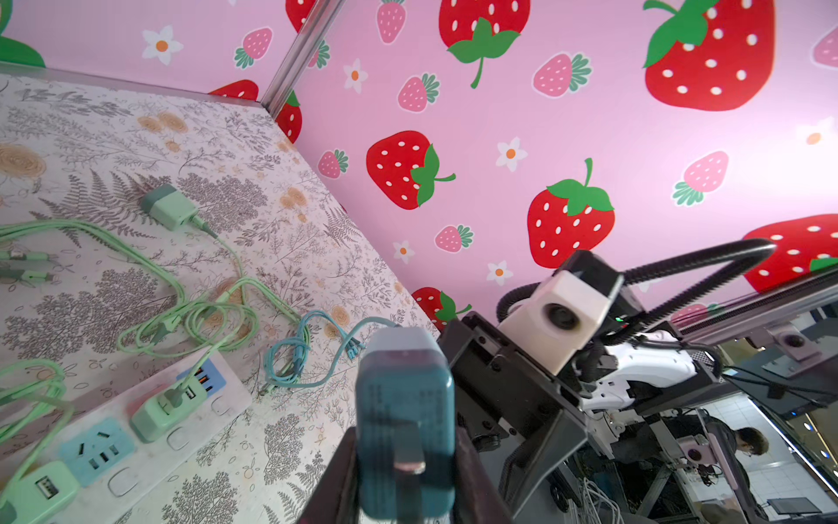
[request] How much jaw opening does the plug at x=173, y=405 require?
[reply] 2.7 centimeters or so.
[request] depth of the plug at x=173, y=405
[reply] The plug at x=173, y=405 sits about 22.5 centimeters away.
